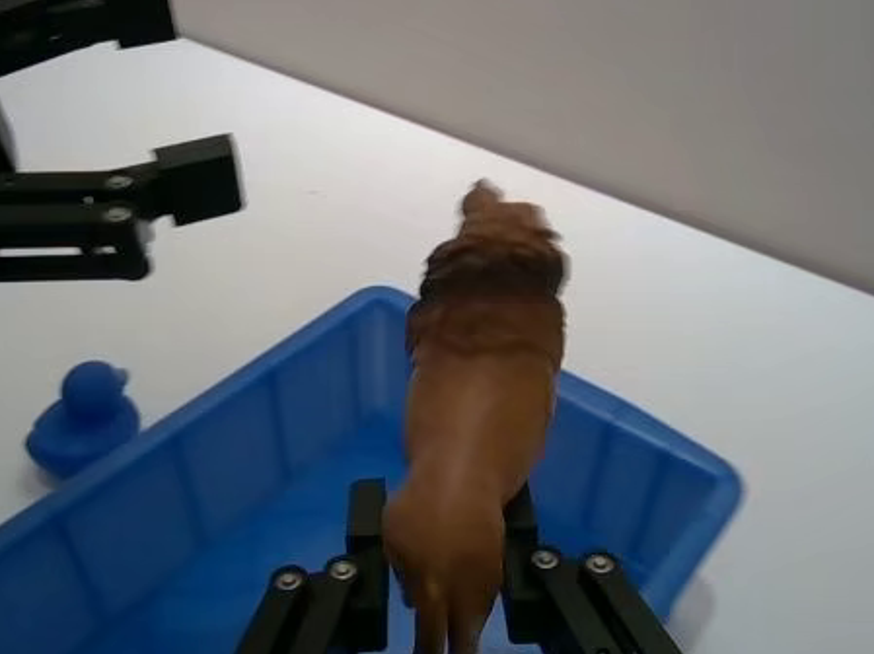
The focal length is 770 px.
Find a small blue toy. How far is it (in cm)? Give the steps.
Position in the image: (94, 419)
Edges: (27, 450), (123, 390)
Apparent size = √((123 - 27)² + (450 - 390)²) = 113 px
True size ≈ 4.8 cm
Depth = focal length × true size / apparent size = 770 × 4.8 / 113 = 32.7 cm
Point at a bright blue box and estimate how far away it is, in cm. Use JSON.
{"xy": [76, 635], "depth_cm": 27.4}
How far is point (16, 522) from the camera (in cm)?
24.7
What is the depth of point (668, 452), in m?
0.277
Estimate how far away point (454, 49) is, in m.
0.599
